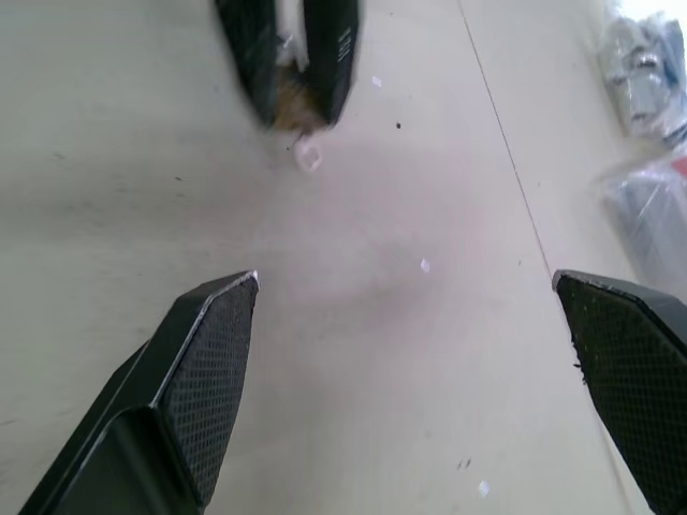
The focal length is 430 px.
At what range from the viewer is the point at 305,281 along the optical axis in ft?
0.507

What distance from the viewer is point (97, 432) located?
0.054 m

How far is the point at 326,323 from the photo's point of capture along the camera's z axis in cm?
15.3

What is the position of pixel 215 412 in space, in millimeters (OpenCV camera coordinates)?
(-21, 27, 72)

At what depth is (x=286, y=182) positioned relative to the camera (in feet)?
0.531

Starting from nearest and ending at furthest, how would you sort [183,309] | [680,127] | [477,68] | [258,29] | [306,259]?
[183,309]
[258,29]
[306,259]
[477,68]
[680,127]

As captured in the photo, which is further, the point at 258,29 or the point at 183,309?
the point at 258,29

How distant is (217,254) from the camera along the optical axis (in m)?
0.136

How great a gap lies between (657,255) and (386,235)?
0.223 meters

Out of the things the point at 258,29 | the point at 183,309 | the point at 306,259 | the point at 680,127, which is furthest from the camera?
the point at 680,127

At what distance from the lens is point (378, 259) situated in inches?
7.11

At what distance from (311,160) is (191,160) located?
0.052 m

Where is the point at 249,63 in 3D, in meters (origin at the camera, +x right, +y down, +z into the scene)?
(-0.027, -0.059, 0.128)

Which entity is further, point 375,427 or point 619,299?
point 375,427

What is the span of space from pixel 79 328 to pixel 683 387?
0.125m

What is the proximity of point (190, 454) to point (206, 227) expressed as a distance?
0.282 feet

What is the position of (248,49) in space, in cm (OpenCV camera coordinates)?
(-2.7, -6.2, 12.6)

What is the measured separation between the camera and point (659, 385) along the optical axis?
6.5 cm

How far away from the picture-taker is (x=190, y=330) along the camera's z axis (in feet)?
0.222

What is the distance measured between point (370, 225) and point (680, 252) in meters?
0.240

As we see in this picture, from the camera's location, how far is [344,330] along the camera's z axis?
0.515 ft

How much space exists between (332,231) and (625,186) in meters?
0.238

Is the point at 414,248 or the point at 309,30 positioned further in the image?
the point at 414,248
